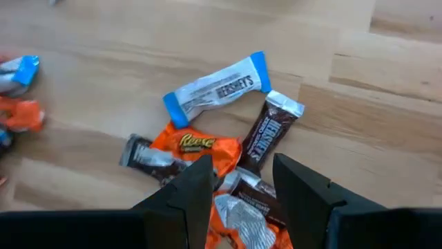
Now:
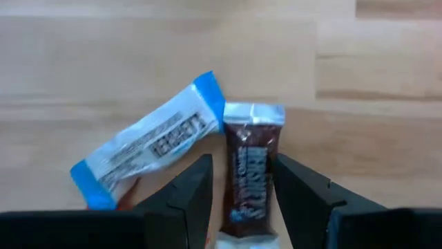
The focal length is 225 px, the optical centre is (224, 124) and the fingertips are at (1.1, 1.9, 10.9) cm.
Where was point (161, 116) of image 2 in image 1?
[226, 73]
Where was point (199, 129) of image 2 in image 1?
[249, 85]
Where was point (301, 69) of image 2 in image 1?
[322, 60]
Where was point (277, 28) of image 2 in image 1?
[312, 30]
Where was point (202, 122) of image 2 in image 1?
[251, 81]
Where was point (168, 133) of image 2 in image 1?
[229, 84]
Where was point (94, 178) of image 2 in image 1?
[178, 104]
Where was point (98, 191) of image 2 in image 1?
[179, 112]
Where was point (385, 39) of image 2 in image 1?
[386, 50]
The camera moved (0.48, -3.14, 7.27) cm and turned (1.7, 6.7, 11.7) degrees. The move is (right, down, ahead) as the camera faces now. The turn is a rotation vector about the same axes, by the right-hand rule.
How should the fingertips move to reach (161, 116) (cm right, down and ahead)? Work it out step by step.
Match in image 1: (226, 73)
Lens distortion: small
Without the rotation = (226, 73) rotated by (-1.7, -6.7, -11.7) degrees = (190, 83)
Shift in y = 83 - 116 = -33 px
Pixels from centre = 83 - 124 = -41 px
Depth = (focal length * move down - pixels from centre * move ahead) / shift = (225 * (-3.14) - (-41) * 7.27) / (-33) = (-706.5 - (-298.07)) / (-33) = -408.43 / (-33) = 12.4 cm
Right of the camera = (x - centre x) * depth / focal length = (161 - 224) * 12.4 / 225 = -3.5 cm
Down from the camera = (y - centre y) * depth / focal length = (116 - 124) * 12.4 / 225 = -0.4 cm
From the fingertips = (right, down, depth) - fingertips = (-3.5, -0.4, 12.4) - (1.1, 1.9, 10.9) = (-4.6, -2.3, 1.5) cm
Would closing now pinch that exact spot? no
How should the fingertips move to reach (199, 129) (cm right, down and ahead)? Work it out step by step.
Match in image 1: (249, 85)
Lens distortion: small
Without the rotation = (249, 85) rotated by (-1.7, -6.7, -11.7) degrees = (215, 90)
Shift in y = 90 - 129 = -39 px
Pixels from centre = 90 - 124 = -34 px
Depth = (focal length * move down - pixels from centre * move ahead) / shift = (225 * (-3.14) - (-34) * 7.27) / (-39) = (-706.5 - (-247.18)) / (-39) = -459.32 / (-39) = 11.8 cm
Right of the camera = (x - centre x) * depth / focal length = (199 - 224) * 11.8 / 225 = -1.3 cm
Down from the camera = (y - centre y) * depth / focal length = (129 - 124) * 11.8 / 225 = 0.3 cm
From the fingertips = (right, down, depth) - fingertips = (-1.3, 0.3, 11.8) - (1.1, 1.9, 10.9) = (-2.4, -1.6, 0.9) cm
Would closing now pinch that exact spot? maybe
